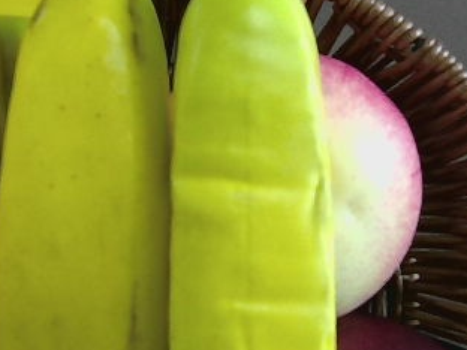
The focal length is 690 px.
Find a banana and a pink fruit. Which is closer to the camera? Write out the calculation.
Banana: at (252, 235), depth ≈ 12.9 cm
Pink fruit: at (374, 157), depth ≈ 17.4 cm
Depths: 12.9 < 17.4
Closer to the camera: banana
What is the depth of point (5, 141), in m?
0.153
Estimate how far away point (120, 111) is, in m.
0.149
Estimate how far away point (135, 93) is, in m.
0.151
